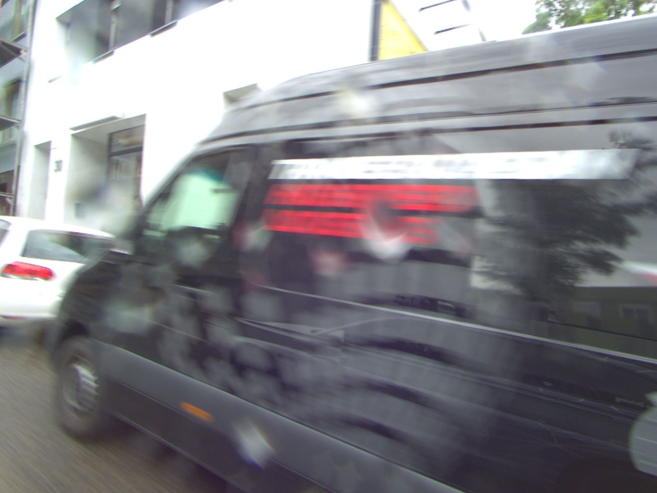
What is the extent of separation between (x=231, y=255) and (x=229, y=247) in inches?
1.6

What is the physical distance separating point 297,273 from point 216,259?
527 mm

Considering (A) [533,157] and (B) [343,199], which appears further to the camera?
(B) [343,199]

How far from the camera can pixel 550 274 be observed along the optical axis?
1279 millimetres

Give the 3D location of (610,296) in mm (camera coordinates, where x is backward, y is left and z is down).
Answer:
(-1271, -916, 156)

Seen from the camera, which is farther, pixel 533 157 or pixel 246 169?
pixel 246 169

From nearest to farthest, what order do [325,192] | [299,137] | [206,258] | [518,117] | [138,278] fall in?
[518,117]
[325,192]
[299,137]
[206,258]
[138,278]

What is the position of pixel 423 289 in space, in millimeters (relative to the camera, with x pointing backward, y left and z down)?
(-1552, -366, 161)

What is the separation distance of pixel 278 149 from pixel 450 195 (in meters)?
1.07

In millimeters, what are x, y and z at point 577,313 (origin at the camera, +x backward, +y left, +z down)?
(-1314, -832, 217)

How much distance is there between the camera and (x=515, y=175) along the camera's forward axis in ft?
4.96

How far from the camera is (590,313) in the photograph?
4.20 feet

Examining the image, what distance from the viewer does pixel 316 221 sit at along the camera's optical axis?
2.04m

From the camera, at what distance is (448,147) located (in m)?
1.71

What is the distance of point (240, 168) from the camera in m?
2.42

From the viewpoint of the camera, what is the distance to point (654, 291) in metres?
1.24

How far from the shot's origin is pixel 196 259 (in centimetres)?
250

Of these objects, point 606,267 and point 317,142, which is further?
point 317,142

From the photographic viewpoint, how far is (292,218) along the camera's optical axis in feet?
6.90

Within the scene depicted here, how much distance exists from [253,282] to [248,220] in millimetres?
343

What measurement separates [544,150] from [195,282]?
191 centimetres

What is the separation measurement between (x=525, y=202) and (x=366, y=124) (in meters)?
0.85

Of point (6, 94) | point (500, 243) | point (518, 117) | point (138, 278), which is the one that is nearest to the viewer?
point (500, 243)
